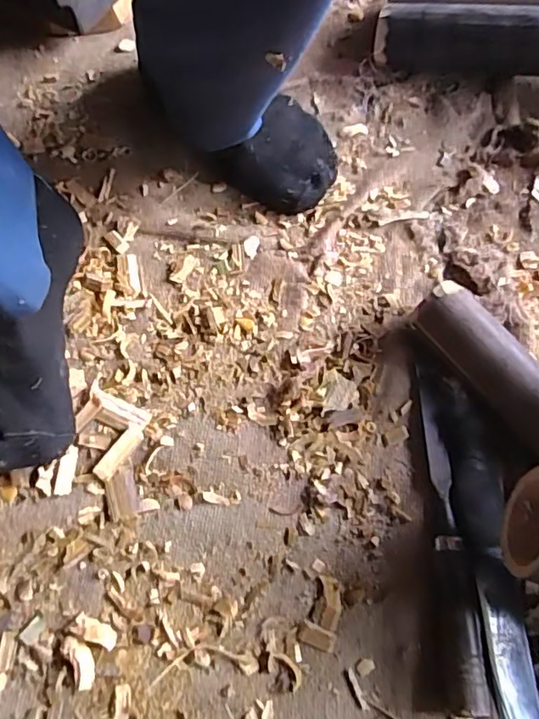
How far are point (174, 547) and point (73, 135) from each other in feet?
1.354

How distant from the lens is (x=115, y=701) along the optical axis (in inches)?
14.13

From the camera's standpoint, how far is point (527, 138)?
0.540 meters

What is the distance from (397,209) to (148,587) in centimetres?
38.8

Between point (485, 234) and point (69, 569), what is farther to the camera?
point (485, 234)

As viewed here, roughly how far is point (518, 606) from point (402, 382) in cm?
18.1

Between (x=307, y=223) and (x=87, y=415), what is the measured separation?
0.262 m

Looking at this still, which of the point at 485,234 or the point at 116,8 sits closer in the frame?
the point at 485,234

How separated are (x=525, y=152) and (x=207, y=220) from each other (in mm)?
319

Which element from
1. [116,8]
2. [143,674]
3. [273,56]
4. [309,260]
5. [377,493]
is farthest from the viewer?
[116,8]

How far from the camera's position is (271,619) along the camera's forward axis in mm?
383

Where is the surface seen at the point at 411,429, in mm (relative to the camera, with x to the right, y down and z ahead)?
(112, 56, 433)

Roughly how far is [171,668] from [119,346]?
9.74 inches

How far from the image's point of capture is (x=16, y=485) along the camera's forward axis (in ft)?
1.355

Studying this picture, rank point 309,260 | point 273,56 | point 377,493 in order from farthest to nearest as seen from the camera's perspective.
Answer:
point 309,260, point 377,493, point 273,56

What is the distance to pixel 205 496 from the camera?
41.8 centimetres

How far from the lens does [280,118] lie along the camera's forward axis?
526 mm

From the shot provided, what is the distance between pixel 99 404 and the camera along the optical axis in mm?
438

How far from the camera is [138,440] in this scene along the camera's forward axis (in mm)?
432

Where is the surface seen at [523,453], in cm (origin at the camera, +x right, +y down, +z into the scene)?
(19.2, 7.1, 41.3)

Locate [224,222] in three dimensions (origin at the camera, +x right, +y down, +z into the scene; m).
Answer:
(-0.042, -0.128, 0.518)

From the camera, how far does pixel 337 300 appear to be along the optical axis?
0.488m

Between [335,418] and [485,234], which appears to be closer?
[335,418]
